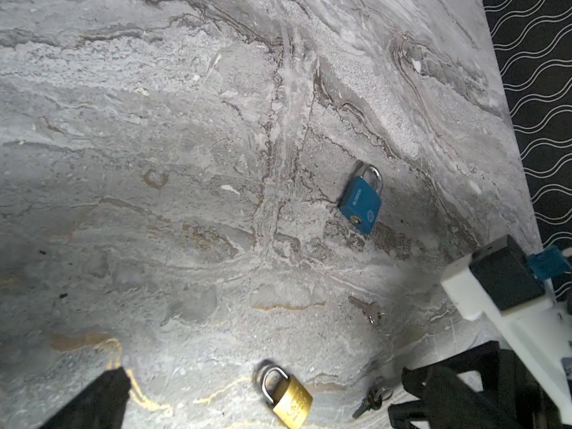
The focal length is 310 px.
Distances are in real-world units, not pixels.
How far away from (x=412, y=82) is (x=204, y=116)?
11.61 inches

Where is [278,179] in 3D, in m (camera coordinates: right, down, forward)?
(-0.006, -0.026, 0.249)

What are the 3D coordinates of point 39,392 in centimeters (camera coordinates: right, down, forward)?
(-11.6, 7.8, 14.5)

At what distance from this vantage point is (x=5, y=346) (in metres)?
0.141

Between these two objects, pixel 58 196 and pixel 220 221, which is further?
pixel 220 221

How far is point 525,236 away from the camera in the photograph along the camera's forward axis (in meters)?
0.516

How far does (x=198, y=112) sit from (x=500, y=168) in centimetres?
50.1

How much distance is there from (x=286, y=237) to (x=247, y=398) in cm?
10.6

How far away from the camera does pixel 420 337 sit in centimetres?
31.7

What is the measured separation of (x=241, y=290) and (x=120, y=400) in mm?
124

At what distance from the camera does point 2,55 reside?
158 millimetres

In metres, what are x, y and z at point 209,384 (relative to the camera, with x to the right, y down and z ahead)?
(-0.047, 0.097, 0.191)

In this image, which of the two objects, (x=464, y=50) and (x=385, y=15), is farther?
(x=464, y=50)

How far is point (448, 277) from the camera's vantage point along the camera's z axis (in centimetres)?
19.9

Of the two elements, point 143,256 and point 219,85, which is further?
point 219,85

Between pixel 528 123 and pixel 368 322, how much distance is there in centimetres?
56.4

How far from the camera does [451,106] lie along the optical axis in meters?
0.452

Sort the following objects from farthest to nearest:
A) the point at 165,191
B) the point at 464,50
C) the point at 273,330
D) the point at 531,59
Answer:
the point at 531,59 > the point at 464,50 > the point at 273,330 > the point at 165,191

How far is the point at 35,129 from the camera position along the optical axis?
0.529ft

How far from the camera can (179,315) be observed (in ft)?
0.616

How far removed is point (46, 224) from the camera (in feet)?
0.516

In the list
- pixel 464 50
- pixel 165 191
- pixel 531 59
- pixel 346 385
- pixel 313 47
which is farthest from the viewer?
pixel 531 59

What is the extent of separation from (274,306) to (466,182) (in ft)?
1.130
